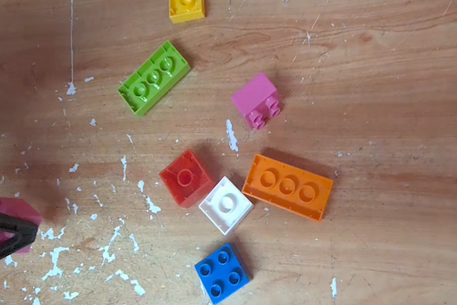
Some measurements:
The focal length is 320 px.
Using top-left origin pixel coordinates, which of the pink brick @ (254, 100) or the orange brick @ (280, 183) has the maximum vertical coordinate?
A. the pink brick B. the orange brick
B
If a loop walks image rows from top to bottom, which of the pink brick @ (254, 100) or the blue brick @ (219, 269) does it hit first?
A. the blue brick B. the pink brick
B
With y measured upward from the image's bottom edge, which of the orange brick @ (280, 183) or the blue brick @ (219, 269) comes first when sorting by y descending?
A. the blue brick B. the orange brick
B
